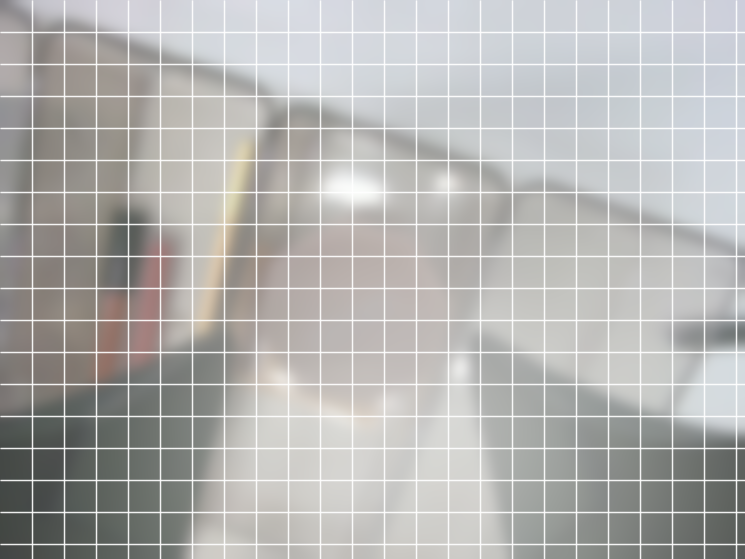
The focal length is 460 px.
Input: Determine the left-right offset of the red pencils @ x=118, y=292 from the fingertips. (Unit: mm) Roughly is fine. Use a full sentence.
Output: Compared with the fingertips, the red pencils @ x=118, y=292 sits off to the side by 111 mm to the left.
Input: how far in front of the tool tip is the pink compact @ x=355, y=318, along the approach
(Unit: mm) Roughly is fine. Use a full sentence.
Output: The gripper's remaining advance to be level with the pink compact @ x=355, y=318 is 17 mm.
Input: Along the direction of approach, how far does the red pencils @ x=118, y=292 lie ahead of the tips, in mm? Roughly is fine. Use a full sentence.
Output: The approach depth from the fingertips to the red pencils @ x=118, y=292 is about 49 mm.
